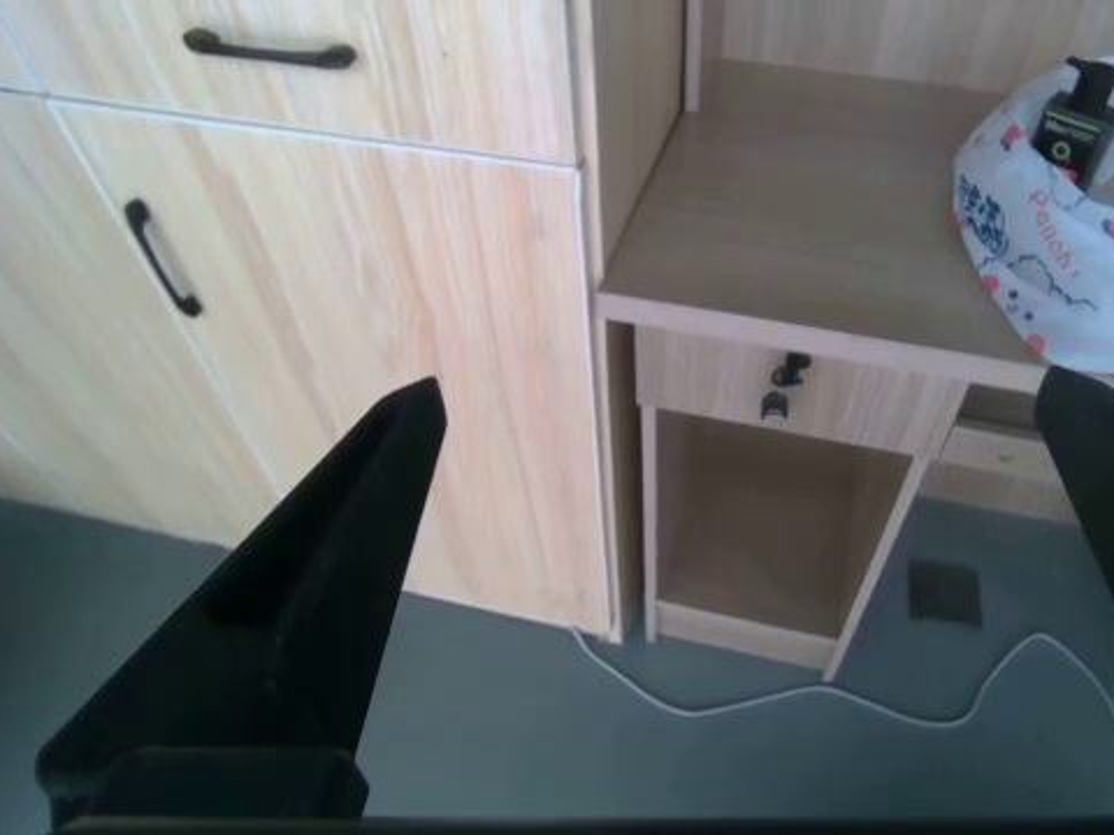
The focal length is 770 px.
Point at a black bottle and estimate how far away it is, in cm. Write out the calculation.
Pixel: (1080, 119)
Edges: (1047, 104), (1112, 133)
Size in pixels = √((1112 − 1047)² + (133 − 104)²) = 71 px
True size ≈ 5.7 cm
Depth = focal length × true size ÷ size in pixels = 770 × 5.7 ÷ 71 = 61.8 cm
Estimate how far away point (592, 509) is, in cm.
83.5
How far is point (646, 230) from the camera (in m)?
0.662
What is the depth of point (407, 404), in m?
0.120
